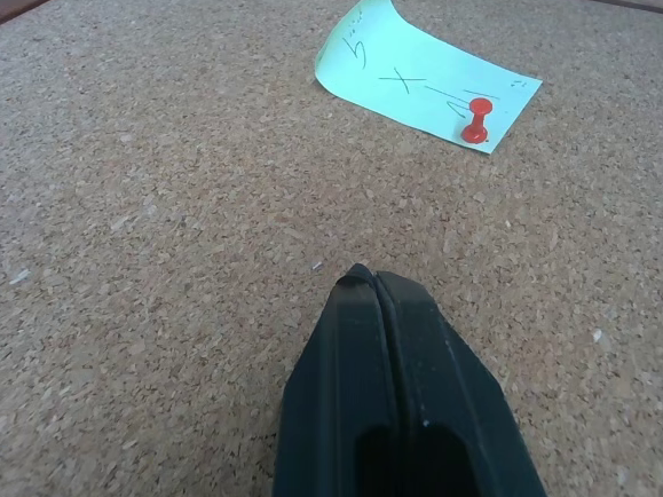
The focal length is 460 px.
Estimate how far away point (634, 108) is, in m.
0.159
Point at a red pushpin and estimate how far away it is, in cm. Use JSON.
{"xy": [474, 121], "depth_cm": 14.1}
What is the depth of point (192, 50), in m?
0.175
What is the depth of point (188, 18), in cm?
19.2
